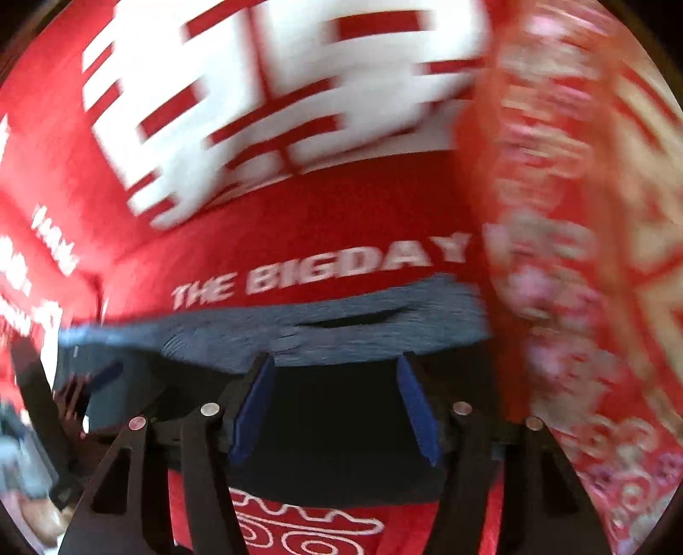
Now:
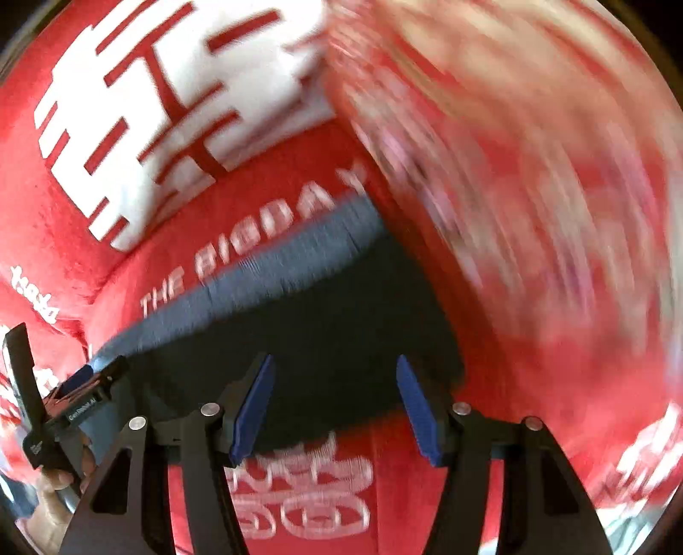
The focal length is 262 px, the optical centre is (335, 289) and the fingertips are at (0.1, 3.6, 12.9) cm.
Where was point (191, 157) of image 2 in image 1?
[271, 153]
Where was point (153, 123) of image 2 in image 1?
[232, 103]
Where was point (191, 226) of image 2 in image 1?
[250, 226]
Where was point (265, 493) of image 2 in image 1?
[274, 519]
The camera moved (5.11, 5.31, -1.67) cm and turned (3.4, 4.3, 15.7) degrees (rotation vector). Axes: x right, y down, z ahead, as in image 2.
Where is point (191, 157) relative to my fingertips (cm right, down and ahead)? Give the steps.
Match in image 1: (271, 153)
Lens distortion: too large to triangulate
Depth by eye ≈ 22.1 cm
Right of the camera ≈ -15.3 cm
Down from the camera ≈ -14.0 cm
Offset = (right, down, depth) - fingertips = (-15.3, -14.0, 22.1) - (0.1, 3.6, 12.9) = (-15.4, -17.6, 9.2) cm
Would closing now pinch that exact spot? no
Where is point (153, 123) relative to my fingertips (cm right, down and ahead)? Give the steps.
Match in image 1: (232, 103)
Lens distortion: too large to triangulate
Depth by eye ≈ 16.1 cm
Right of the camera ≈ -17.0 cm
Down from the camera ≈ -15.4 cm
Offset = (right, down, depth) - fingertips = (-17.0, -15.4, 16.1) - (0.1, 3.6, 12.9) = (-17.1, -19.0, 3.2) cm
Would closing now pinch that exact spot? no
